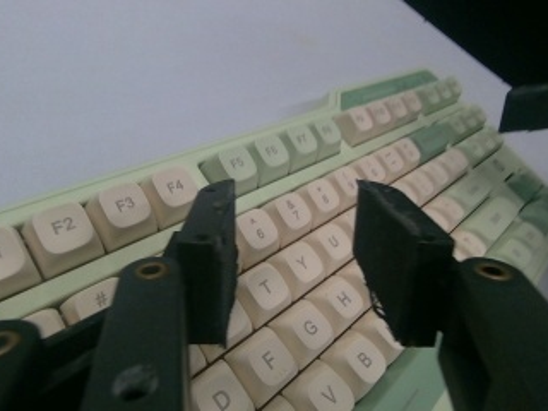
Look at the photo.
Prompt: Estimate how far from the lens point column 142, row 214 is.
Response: 11.8 cm

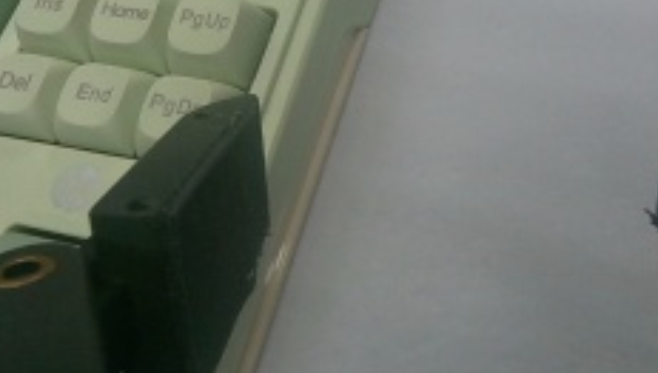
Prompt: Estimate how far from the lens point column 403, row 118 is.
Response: 15.4 cm

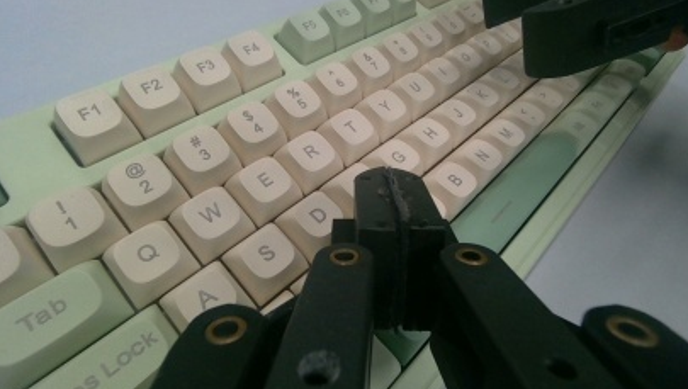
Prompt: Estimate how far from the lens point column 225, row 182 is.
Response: 11.4 cm

